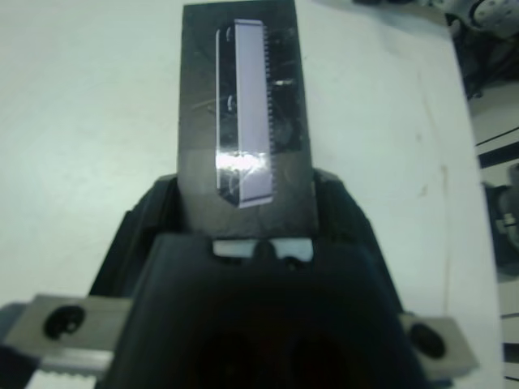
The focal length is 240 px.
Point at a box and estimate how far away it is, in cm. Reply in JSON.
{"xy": [246, 173], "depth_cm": 9.6}
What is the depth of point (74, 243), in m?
0.142
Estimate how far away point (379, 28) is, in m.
0.262
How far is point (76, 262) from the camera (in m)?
0.140
